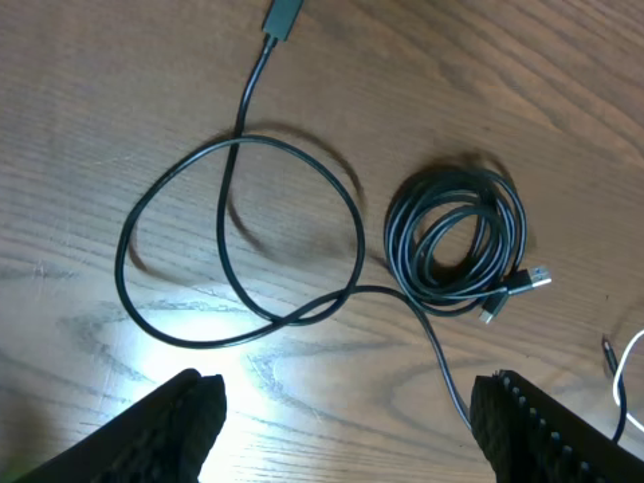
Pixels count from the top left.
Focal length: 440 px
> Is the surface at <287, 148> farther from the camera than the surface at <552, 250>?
No
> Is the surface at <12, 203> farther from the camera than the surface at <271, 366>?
No
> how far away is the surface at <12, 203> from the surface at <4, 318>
Approx. 70 millimeters
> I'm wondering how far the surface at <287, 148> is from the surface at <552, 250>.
Approx. 218 millimeters
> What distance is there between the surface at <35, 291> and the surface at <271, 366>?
Approx. 151 millimeters
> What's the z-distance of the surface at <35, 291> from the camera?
Approx. 267 millimeters
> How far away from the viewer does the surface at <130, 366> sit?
Approx. 288 millimeters
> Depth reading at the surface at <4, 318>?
Approx. 268 millimeters
